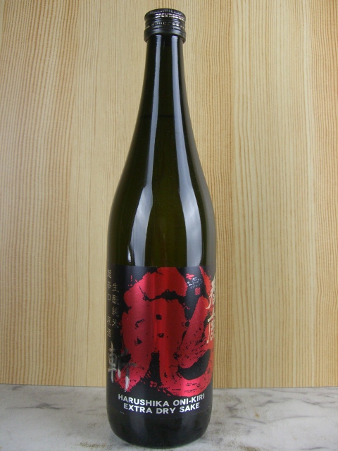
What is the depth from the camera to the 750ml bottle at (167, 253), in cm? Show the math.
Edges: (161, 8), (159, 447)
Real size parallel to the image plane ≈ 31.2 cm
Apparent size = √((161 − 159)² + (447 − 8)²) = 439 px
Focal length ≈ 490 px
Depth = focal length × real size ÷ apparent size = 490 × 31.2 ÷ 439 = 34.8 cm
